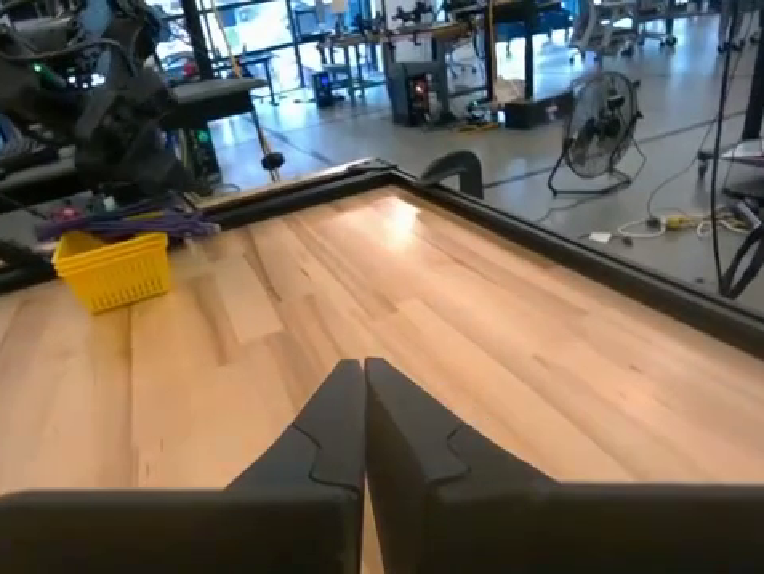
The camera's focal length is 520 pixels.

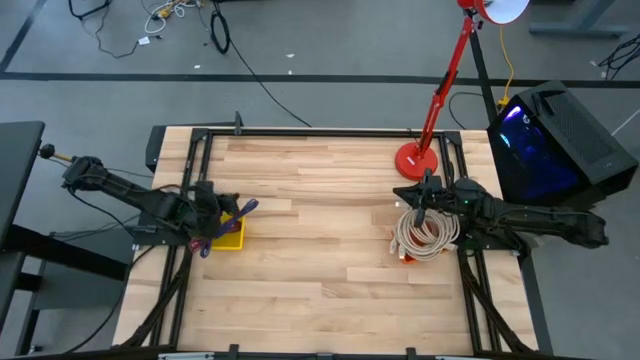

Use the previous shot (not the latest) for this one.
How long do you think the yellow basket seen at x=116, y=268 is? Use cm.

About 11.1 centimetres, I think.

